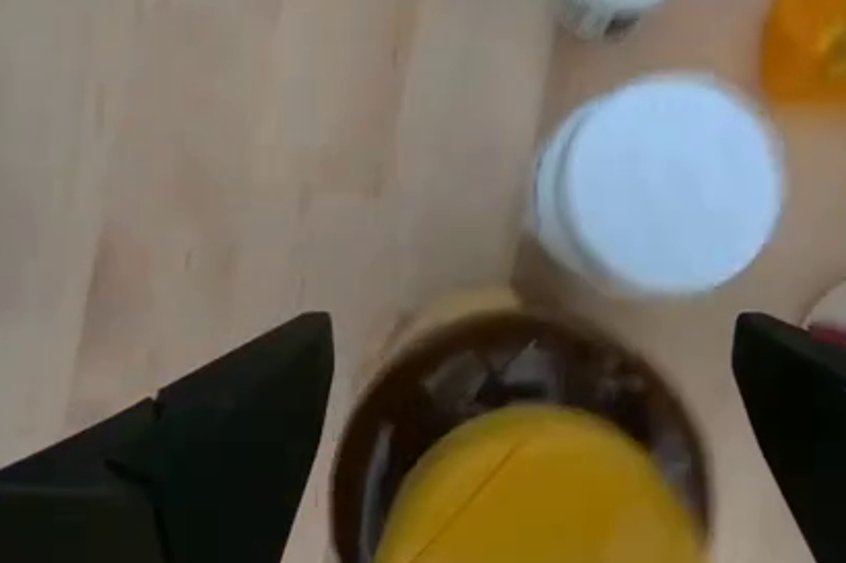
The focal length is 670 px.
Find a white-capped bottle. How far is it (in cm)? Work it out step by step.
Position in the image: (659, 188)
Edges: (657, 75), (657, 295)
Size in pixels = 295 − 75 = 220 px
Physical size ≈ 4.2 cm
Depth = focal length × physical size / size in pixels = 670 × 4.2 / 220 = 12.8 cm
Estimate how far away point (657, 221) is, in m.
0.127
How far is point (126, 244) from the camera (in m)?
0.217
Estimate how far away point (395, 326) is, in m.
0.218
